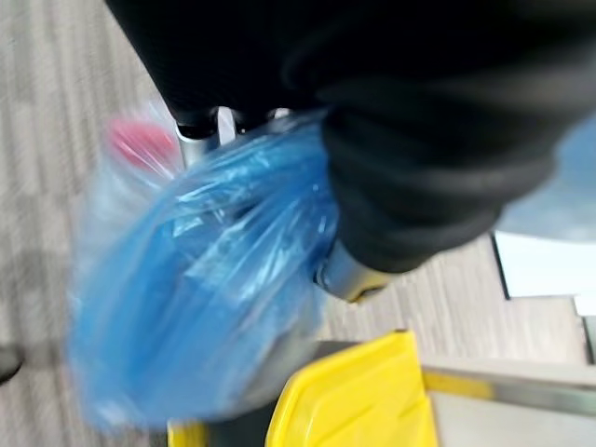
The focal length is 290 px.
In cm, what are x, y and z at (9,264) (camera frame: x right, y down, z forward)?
(-44.3, 3.6, 43.7)

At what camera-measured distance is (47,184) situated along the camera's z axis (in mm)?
481

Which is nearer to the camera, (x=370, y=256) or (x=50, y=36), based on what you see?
(x=370, y=256)

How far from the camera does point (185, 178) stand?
3.87 inches

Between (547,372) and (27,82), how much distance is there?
0.93 m

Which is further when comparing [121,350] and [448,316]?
[448,316]

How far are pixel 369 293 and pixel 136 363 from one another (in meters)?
0.09

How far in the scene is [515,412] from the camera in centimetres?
41.8

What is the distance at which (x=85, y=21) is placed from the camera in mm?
560

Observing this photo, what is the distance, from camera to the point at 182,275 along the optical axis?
9.9 centimetres

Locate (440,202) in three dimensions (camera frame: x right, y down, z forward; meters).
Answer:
(0.027, -0.008, 0.058)

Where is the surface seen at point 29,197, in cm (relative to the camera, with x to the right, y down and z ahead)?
(-43.8, -6.7, 46.4)

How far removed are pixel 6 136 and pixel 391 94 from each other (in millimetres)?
650

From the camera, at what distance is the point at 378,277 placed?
0.305 ft

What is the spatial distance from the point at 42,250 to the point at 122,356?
501mm

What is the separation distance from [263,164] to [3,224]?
0.56 meters

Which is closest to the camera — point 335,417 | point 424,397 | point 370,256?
point 370,256

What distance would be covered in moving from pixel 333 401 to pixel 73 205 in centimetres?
51.9

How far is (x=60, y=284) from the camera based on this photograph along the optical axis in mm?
472

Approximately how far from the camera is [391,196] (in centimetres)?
6.1

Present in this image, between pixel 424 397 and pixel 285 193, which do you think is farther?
pixel 424 397

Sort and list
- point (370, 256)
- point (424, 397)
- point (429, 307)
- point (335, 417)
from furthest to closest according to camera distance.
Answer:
point (429, 307)
point (424, 397)
point (335, 417)
point (370, 256)

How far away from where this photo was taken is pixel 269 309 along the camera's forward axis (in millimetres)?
107
